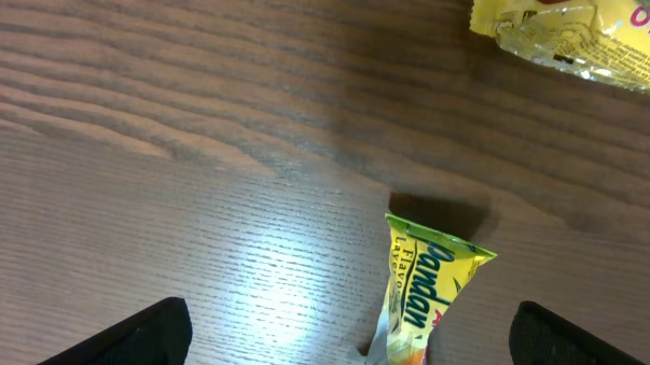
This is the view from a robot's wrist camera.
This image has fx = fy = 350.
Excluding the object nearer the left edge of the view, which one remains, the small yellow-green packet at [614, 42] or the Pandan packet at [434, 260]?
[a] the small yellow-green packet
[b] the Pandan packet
a
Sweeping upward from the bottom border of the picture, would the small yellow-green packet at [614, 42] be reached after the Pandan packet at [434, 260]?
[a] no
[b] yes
b
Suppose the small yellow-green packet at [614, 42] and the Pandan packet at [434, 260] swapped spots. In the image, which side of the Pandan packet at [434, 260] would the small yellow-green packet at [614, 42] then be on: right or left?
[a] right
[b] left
b
